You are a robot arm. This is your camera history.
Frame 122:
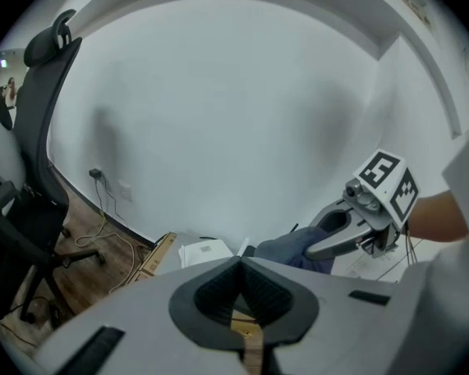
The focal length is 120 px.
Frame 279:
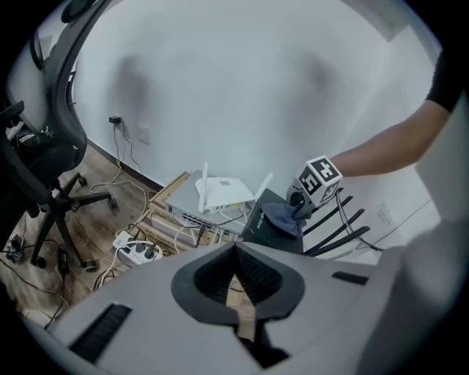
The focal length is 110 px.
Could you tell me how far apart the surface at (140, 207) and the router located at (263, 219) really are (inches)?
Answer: 27.5 inches.
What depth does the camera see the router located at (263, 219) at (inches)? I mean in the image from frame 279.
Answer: 11.3 inches.
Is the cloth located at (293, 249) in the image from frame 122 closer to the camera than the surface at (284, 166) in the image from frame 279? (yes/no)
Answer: Yes.
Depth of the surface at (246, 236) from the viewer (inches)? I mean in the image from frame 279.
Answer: 9.9 inches.
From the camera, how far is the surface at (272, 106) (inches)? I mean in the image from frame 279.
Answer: 12.3 inches.
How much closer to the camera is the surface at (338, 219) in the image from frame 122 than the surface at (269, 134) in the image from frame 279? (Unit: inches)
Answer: 8.0 inches.
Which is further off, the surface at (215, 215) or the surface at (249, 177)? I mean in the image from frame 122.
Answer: The surface at (215, 215).
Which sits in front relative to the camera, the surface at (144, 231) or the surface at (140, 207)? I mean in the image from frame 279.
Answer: The surface at (144, 231).
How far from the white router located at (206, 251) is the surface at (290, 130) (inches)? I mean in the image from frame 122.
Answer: 19.2 inches.
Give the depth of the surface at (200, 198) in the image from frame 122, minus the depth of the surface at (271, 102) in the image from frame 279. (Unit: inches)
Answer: 6.9 inches.
